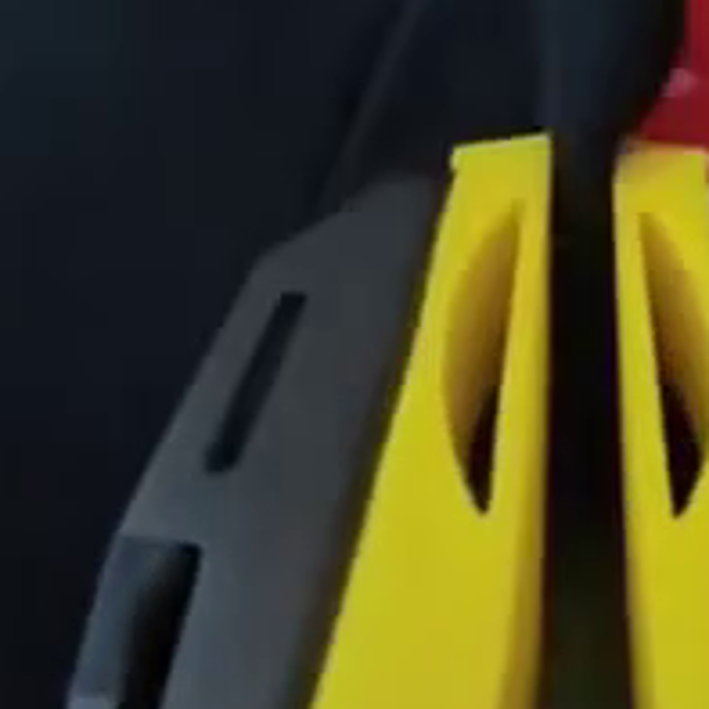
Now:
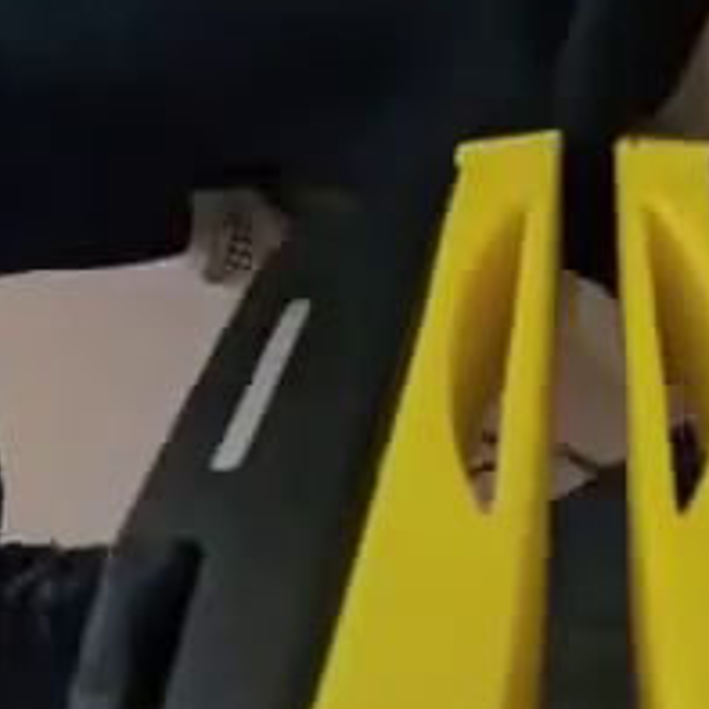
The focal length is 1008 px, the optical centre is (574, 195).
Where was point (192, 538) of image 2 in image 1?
on the gripper
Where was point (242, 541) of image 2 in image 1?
on the gripper
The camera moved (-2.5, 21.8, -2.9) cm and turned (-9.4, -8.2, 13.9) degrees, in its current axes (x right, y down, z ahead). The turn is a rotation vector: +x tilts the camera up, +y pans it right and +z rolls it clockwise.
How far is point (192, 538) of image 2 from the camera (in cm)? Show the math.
Match in image 1: it moves with the camera, so can't triangulate
Estimated depth ≈ 7.3 cm
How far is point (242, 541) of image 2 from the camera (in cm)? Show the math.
Match in image 1: it moves with the camera, so can't triangulate
Estimated depth ≈ 7.3 cm
